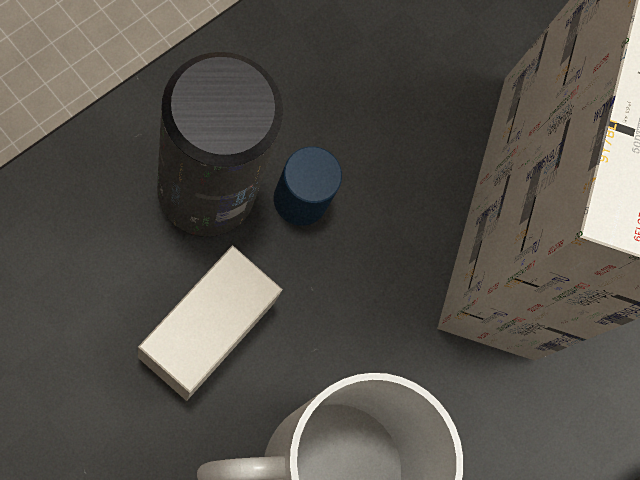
Would you say the cylinder @ (307, 185) sits under 1100 mm away from the camera? Answer: Yes.
Would you say the surface at (153, 76) sits under 1500 mm away from the camera? Answer: Yes.
Would you say the can @ (215, 141) sits under 300 mm away from the camera? Answer: No.
Would you say the box @ (208, 322) sits under 1000 mm away from the camera? Answer: Yes.
Would you say the surface at (559, 99) sits under 200 mm away from the camera? Answer: No.
